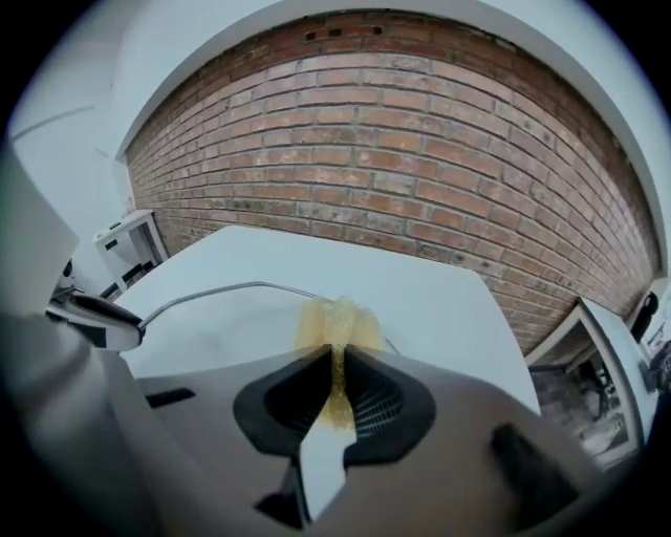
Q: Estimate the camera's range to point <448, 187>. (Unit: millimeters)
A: 358 mm.
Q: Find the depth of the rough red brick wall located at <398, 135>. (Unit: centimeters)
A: 32.9 cm.
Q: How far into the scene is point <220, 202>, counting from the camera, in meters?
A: 0.611 m.
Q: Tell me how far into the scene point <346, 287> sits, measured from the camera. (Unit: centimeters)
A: 28.7 cm.
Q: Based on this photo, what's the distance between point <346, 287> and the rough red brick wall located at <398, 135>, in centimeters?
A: 41.3 cm.
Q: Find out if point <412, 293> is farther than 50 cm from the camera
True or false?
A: False.
